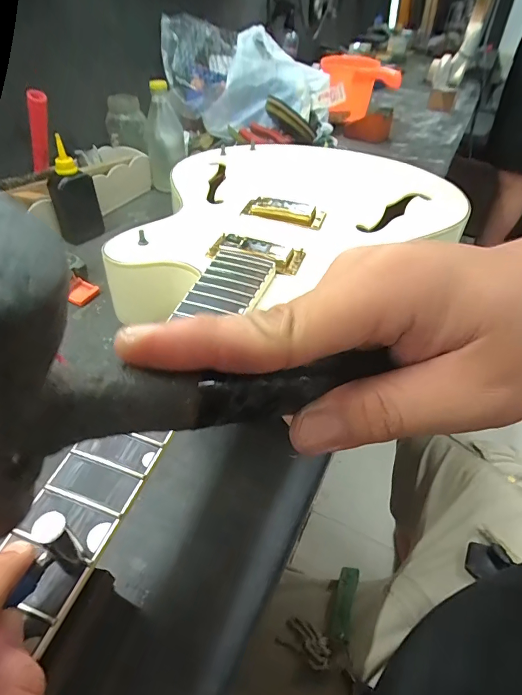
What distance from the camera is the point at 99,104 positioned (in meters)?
0.71

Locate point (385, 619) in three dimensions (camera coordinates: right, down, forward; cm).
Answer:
(13.0, 28.6, 42.4)

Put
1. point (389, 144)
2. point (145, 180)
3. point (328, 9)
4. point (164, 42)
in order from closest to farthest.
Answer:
point (145, 180) < point (164, 42) < point (389, 144) < point (328, 9)

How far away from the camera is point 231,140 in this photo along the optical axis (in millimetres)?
915

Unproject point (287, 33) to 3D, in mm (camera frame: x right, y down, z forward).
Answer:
(79, -933, 1215)

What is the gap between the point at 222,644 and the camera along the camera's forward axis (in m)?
0.27

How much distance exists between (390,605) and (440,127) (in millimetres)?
1120

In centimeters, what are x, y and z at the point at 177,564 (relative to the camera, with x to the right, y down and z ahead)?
(-6.1, 15.9, 29.4)

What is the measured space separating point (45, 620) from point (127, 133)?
794mm

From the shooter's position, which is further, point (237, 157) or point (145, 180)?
point (145, 180)

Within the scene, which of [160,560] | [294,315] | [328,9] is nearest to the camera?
[294,315]

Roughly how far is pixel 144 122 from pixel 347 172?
0.39 meters

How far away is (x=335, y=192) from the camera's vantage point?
752mm

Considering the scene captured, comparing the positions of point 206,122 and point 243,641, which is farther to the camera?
point 206,122

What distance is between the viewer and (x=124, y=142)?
0.76m

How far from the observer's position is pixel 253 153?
26.49 inches

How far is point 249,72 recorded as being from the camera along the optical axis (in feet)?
2.80

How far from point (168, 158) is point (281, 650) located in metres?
0.77

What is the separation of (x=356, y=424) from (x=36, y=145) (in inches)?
27.76

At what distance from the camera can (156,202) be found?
0.73m

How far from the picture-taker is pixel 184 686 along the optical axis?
24.7cm

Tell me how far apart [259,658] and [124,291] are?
40.1cm
